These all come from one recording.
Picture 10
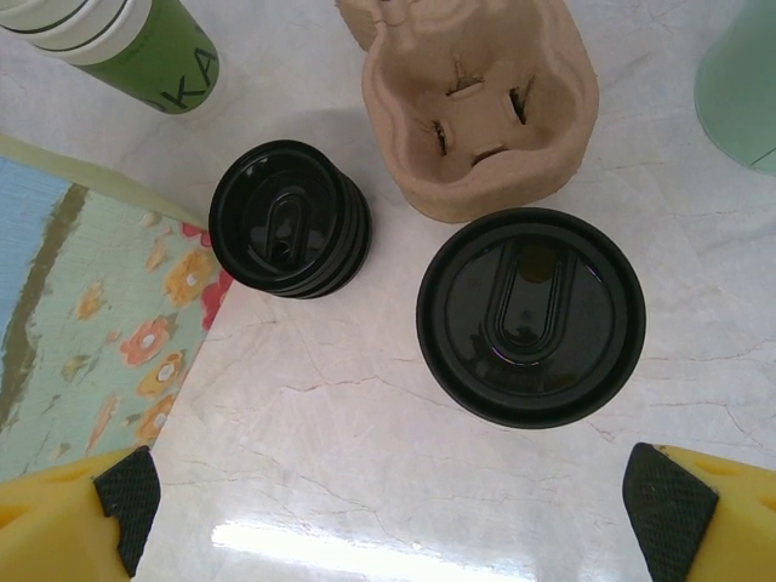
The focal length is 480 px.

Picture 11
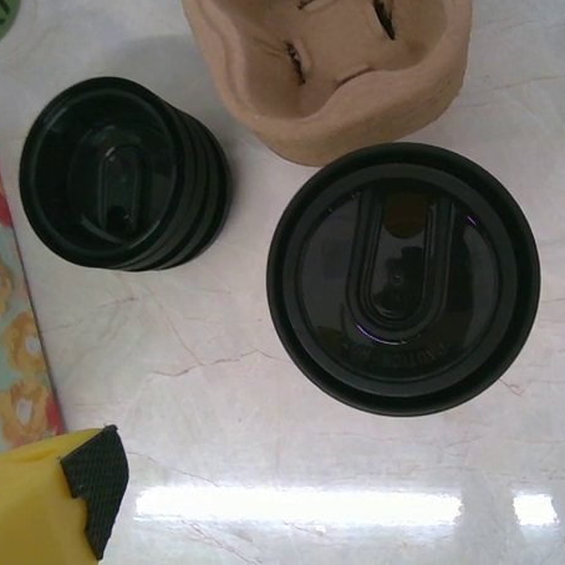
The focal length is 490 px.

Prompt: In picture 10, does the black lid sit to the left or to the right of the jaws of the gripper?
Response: right

